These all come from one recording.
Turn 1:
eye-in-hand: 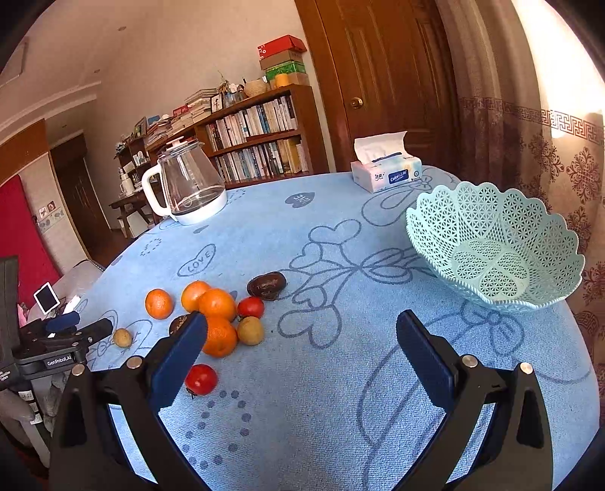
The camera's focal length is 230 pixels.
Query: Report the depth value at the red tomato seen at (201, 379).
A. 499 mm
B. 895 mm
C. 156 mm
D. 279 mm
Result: C
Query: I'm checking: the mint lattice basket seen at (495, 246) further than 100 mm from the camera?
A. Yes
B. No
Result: A
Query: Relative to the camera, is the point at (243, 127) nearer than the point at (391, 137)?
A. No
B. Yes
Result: A
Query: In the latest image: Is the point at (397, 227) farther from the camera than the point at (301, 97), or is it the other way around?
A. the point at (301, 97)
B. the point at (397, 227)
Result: A
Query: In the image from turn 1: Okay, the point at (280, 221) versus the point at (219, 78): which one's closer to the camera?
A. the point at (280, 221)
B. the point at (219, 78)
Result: A
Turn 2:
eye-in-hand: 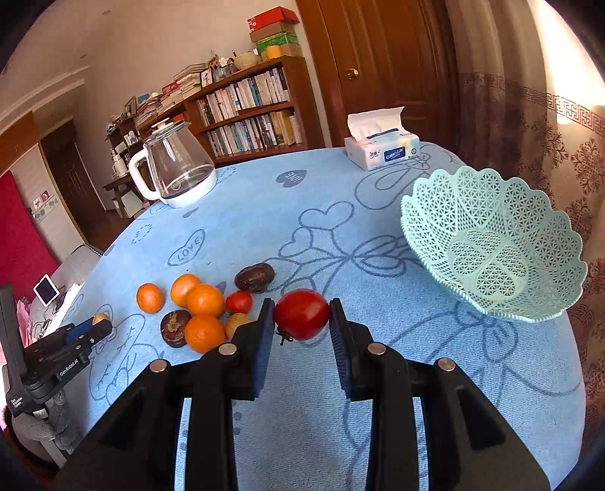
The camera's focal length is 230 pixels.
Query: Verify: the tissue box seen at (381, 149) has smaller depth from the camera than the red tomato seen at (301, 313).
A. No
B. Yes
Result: A
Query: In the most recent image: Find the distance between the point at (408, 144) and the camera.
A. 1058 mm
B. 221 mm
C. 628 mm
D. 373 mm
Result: D
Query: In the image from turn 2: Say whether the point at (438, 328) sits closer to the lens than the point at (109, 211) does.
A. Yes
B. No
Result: A
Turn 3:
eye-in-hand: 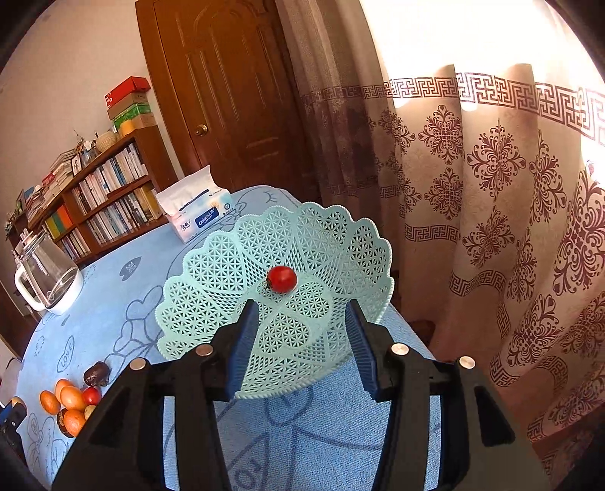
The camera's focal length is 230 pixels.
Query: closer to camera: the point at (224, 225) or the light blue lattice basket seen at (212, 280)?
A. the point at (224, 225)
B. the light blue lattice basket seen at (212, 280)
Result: B
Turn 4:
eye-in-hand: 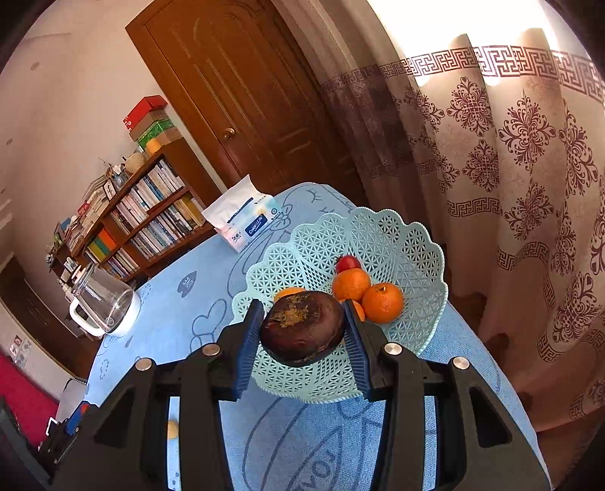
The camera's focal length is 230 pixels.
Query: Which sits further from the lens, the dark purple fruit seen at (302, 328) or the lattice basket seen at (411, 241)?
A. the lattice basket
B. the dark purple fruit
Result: A
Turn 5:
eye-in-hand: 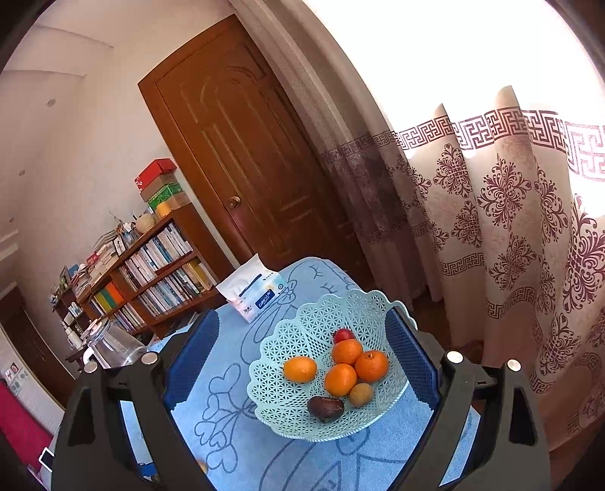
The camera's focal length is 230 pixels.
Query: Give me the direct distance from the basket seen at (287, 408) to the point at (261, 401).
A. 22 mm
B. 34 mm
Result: B
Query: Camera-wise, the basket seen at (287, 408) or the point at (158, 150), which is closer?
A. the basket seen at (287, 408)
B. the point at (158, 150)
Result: A
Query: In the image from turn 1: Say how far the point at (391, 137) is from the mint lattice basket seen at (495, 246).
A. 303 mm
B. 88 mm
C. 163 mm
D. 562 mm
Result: A
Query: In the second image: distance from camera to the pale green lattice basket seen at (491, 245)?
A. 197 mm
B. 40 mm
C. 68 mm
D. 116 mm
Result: A
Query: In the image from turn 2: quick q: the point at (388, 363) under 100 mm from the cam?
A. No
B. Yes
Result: B
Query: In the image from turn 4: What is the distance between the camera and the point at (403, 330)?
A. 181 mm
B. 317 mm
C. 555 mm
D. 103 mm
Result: A
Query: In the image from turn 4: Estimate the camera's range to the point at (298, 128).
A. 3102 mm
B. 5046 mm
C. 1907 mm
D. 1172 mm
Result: D
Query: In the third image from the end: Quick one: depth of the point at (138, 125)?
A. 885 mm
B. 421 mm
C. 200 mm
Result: A
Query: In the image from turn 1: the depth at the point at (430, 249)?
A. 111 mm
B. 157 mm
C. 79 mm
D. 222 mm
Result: D
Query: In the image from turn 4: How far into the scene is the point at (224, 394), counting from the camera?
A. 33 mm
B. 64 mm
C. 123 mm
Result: B
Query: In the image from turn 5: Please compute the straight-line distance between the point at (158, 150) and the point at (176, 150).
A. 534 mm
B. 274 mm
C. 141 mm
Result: C
